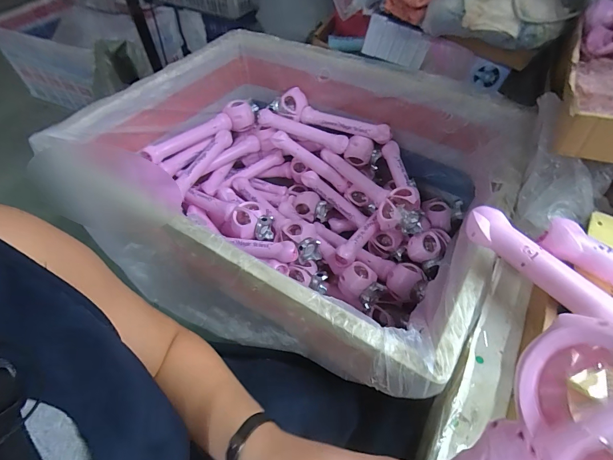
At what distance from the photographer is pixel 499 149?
2.103ft

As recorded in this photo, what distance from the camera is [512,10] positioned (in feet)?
1.90

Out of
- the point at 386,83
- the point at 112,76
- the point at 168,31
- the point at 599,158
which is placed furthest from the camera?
the point at 168,31

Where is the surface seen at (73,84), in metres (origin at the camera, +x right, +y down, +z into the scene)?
(-1.206, -0.752, 1.674)

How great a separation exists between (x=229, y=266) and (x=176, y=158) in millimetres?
499

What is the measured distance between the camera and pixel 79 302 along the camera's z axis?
0.19 meters

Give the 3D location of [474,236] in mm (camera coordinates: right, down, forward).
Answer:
(216, 8, 416)

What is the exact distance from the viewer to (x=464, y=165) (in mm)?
796

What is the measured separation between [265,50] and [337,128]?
0.924ft

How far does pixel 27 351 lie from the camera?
0.564ft

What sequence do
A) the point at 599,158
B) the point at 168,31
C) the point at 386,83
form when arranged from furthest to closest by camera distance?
the point at 168,31
the point at 386,83
the point at 599,158

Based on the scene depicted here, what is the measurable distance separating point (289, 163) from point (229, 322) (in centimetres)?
55.5

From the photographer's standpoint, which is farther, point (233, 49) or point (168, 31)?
point (168, 31)

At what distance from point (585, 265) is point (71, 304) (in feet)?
1.65

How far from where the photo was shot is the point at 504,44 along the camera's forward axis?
24.71 inches

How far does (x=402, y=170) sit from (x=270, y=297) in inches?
22.29

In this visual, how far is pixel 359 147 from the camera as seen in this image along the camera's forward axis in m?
0.88

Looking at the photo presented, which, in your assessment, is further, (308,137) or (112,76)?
(112,76)

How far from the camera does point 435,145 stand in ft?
2.68

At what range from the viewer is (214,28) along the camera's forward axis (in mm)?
1600

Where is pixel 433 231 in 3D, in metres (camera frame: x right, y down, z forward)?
(0.311, 0.005, 0.793)

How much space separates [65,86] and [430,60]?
186.9 centimetres

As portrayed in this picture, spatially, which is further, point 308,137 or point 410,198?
point 308,137
